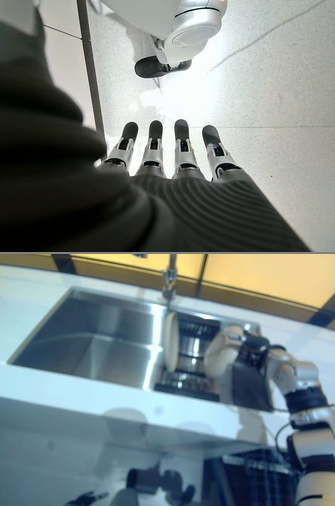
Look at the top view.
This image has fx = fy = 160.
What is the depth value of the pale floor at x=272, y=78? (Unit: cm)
50.3 cm
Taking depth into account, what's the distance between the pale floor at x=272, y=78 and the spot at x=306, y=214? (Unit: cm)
55.6 cm
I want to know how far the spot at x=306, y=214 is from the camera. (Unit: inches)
23.5 in
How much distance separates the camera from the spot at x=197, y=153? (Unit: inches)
23.6 in
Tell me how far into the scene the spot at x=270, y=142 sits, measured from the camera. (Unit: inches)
21.6 in
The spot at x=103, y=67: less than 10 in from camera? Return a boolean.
false
